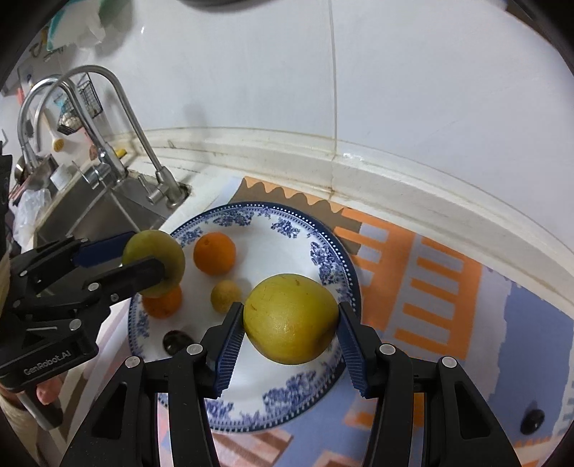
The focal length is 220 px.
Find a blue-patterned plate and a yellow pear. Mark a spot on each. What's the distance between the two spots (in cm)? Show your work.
Blue-patterned plate: pixel (325, 248), depth ≈ 19.1 cm
Yellow pear: pixel (291, 318), depth ≈ 8.9 cm
Difference across the image ≈ 4.1 cm
Depth difference = 19.1 - 8.9 = 10.2 cm
Total distance = √(difference across the image² + depth difference²) = √(4.1² + 10.2²) = 11.0 cm
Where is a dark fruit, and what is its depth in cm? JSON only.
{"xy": [177, 341], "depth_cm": 14.5}
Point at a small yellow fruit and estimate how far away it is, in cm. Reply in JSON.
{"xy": [225, 295], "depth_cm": 16.6}
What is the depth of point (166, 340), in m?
0.14
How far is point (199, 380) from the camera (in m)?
0.06
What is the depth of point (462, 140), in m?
0.13
